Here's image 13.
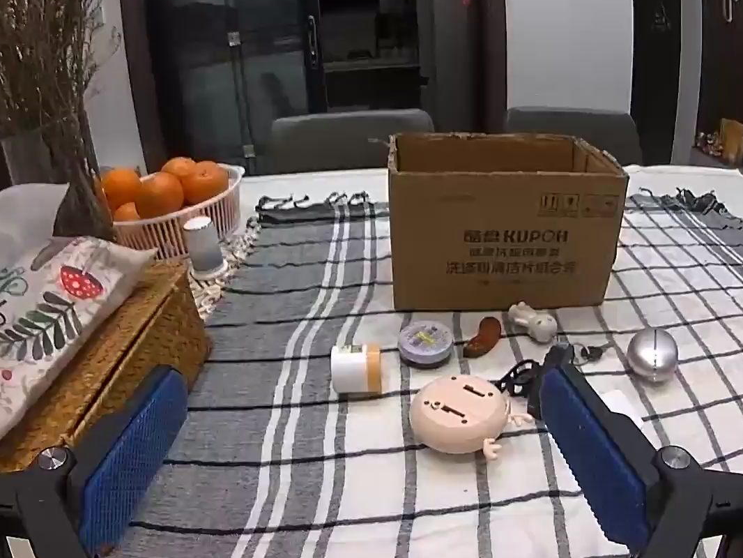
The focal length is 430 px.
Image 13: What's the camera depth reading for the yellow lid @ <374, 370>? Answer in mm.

approx. 328 millimeters

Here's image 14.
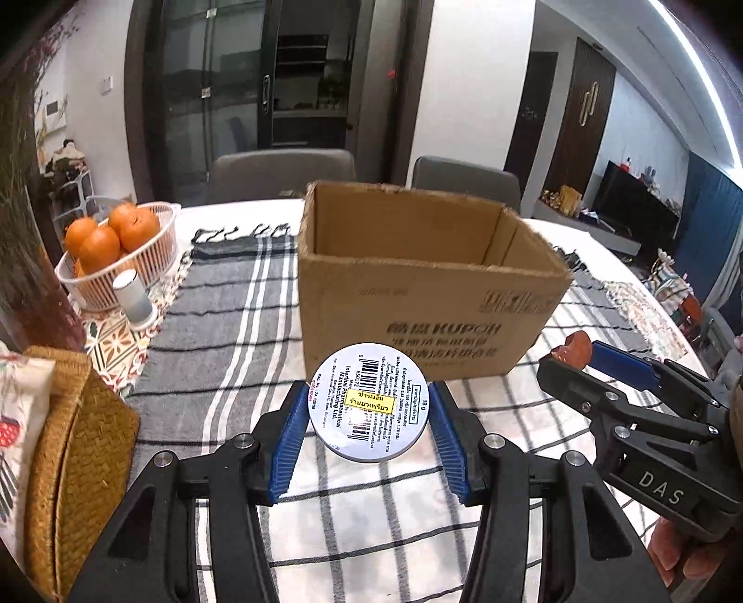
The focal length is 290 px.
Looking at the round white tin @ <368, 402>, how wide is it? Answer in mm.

approx. 48 millimeters

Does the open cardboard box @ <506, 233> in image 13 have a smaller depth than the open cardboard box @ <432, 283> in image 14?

nope

